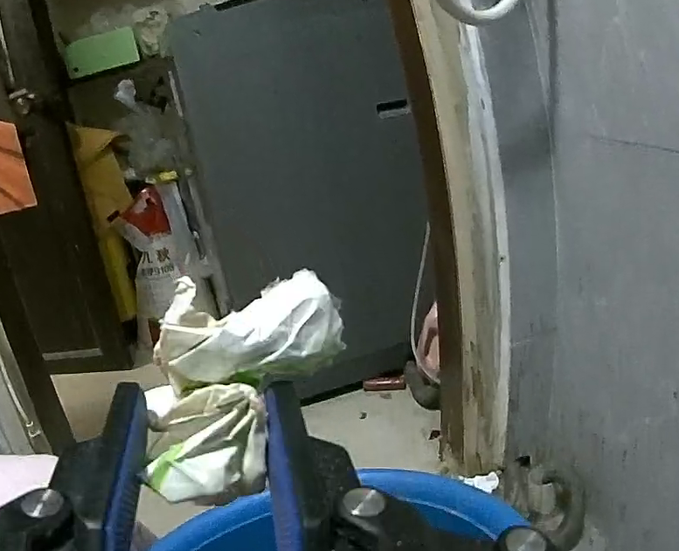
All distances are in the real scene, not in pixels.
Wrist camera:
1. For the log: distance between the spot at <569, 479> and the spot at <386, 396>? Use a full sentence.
A straight line from the spot at <569, 479> to the spot at <386, 396> would be 49.2 cm long.
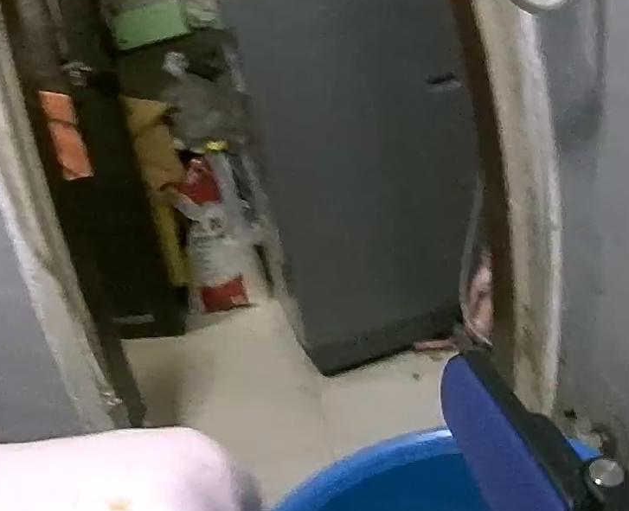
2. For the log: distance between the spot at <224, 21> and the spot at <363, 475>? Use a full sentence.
A straight line from the spot at <224, 21> to the spot at <363, 475> would be 83.4 cm long.
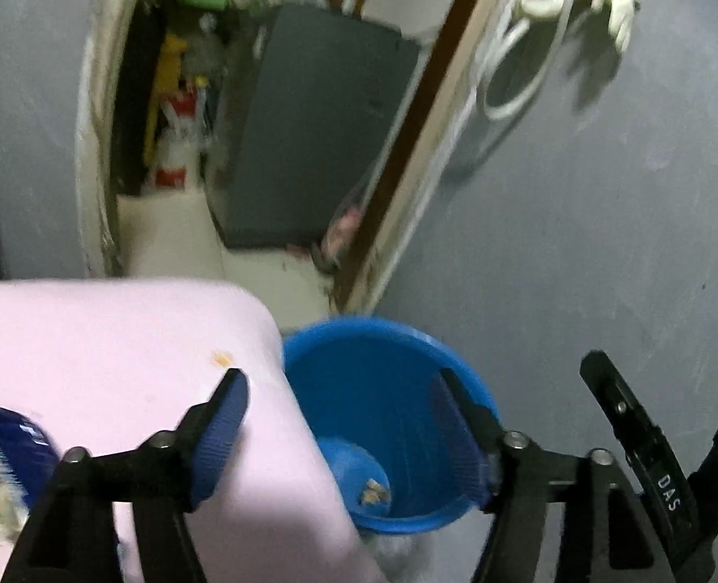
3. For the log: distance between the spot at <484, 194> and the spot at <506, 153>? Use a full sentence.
A straight line from the spot at <484, 194> to the spot at <506, 153> would be 11.8 cm long.
